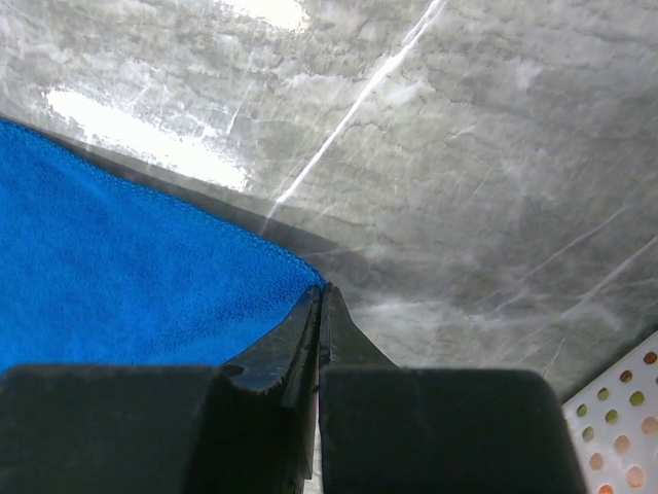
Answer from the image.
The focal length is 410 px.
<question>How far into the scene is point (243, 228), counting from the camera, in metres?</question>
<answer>Estimated at 0.161 m.</answer>
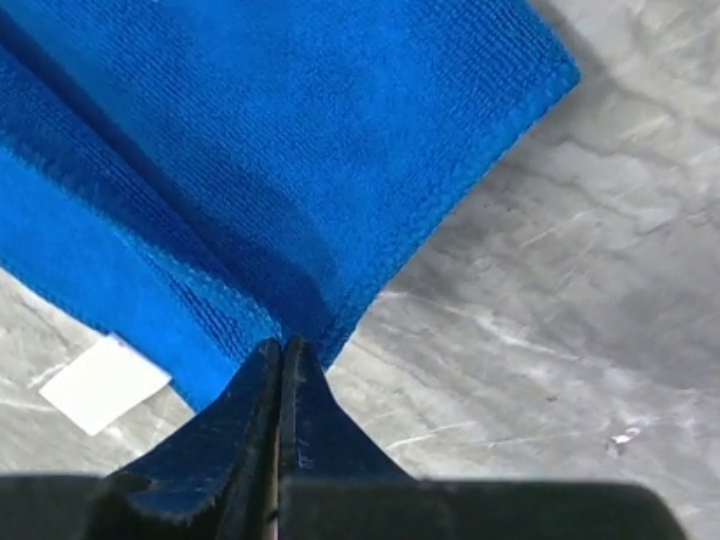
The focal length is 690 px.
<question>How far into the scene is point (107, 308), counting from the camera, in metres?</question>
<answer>Estimated at 0.219 m.</answer>
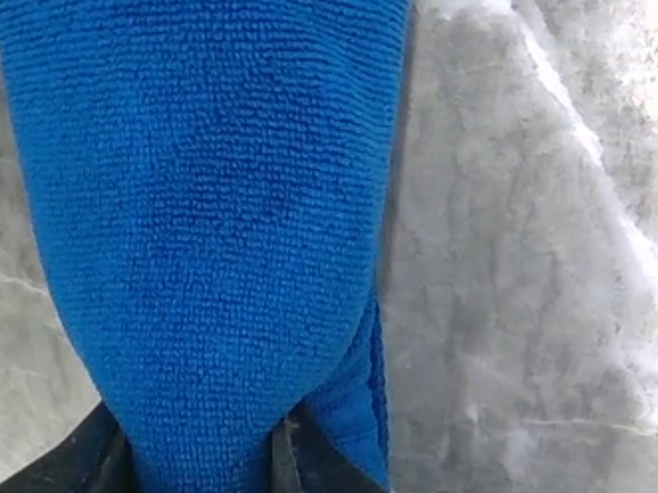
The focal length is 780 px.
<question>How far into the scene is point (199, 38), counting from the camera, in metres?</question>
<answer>Estimated at 0.103 m.</answer>
